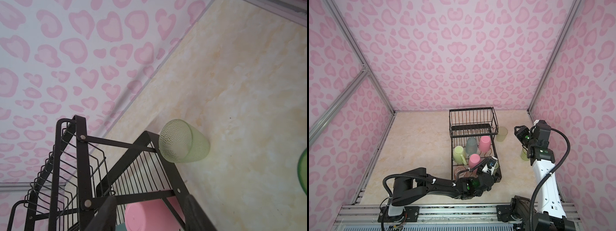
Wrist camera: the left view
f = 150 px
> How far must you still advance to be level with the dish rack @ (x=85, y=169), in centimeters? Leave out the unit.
9.1
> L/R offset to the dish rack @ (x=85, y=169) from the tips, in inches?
left by 3.3
